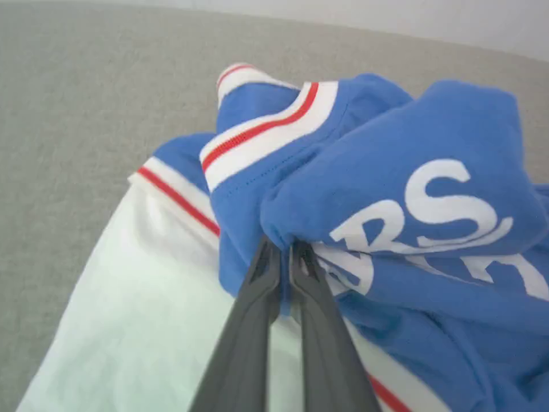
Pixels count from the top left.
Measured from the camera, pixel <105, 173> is 157 millimetres away.
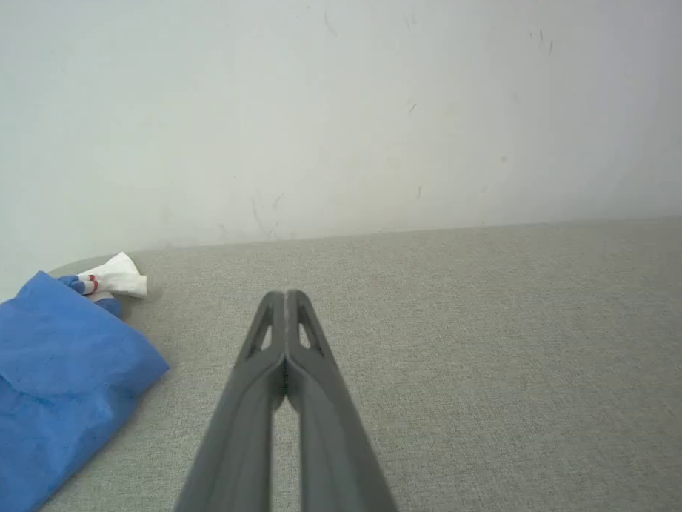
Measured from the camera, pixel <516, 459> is 222 millimetres away.
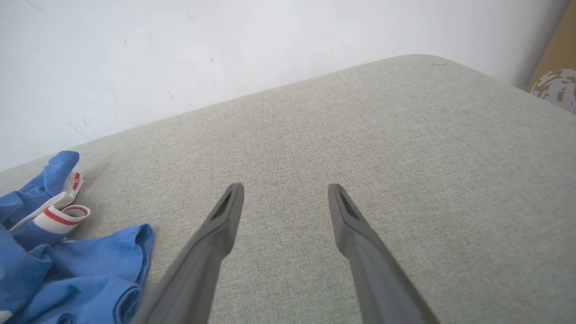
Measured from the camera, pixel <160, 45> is 450 millimetres away.
